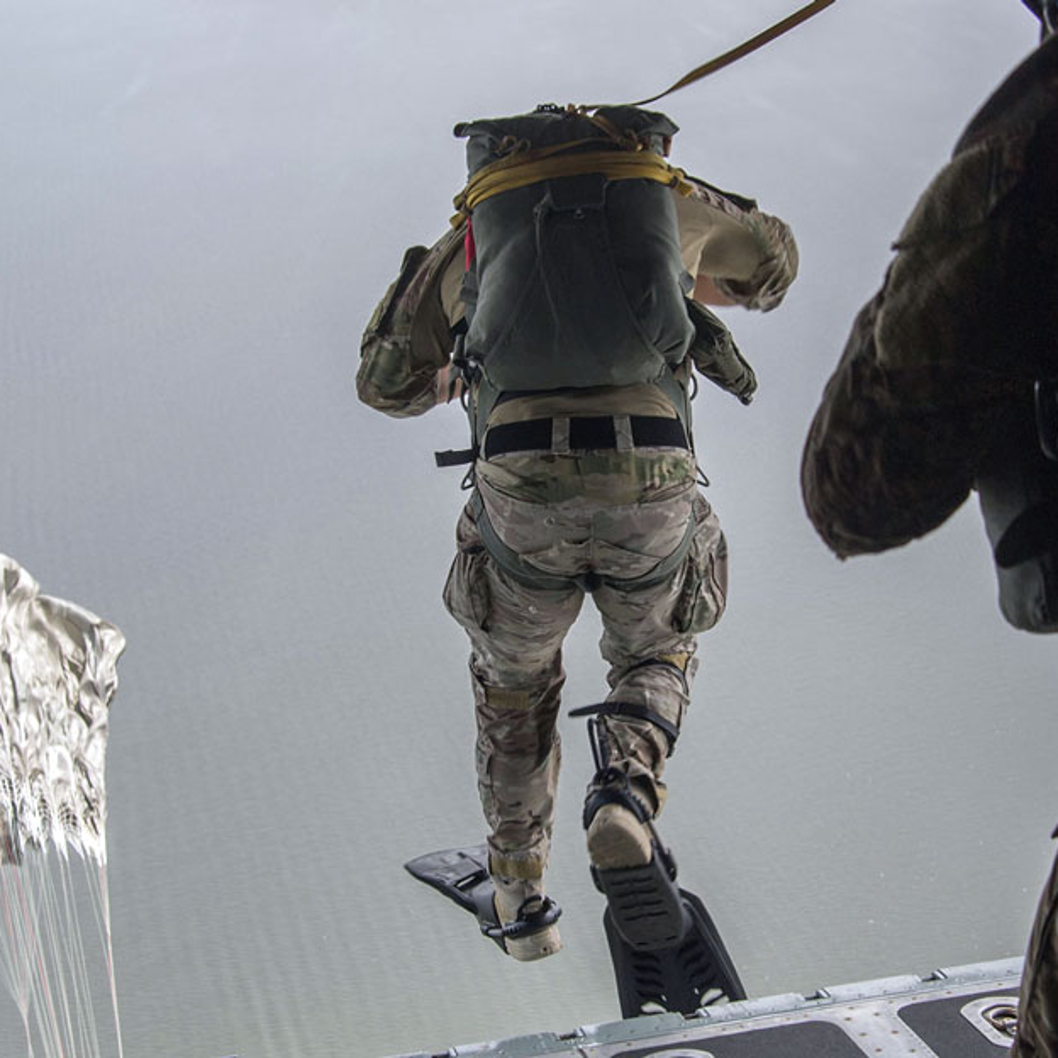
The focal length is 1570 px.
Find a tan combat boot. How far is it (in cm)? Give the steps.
Position in the image: (633, 868)
Opposite edges: (601, 775), (660, 948)
Size in pixels = √((660 − 601)² + (948 − 775)²) = 183 px
Physical size ≈ 38.3 cm
Depth = focal length × physical size / size in pixels = 1570 × 38.3 / 183 = 328.6 cm
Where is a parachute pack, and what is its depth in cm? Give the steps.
Position in the image: (572, 250)
Opposite edges: (570, 109), (573, 387)
Size in pixels = √((573 − 570)² + (387 − 109)²) = 278 px
Physical size ≈ 52.1 cm
Depth = focal length × physical size / size in pixels = 1570 × 52.1 / 278 = 294.2 cm
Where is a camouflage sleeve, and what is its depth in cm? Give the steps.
Position in the image: (950, 350)
Opposite edges: (843, 555), (1053, 155)
Size in pixels = √((1053 − 843)² + (555 − 155)²) = 452 px
Physical size ≈ 44.8 cm
Depth = focal length × physical size / size in pixels = 1570 × 44.8 / 452 = 155.6 cm
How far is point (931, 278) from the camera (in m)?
1.538
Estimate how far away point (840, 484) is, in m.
1.630
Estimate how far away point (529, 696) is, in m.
3.598
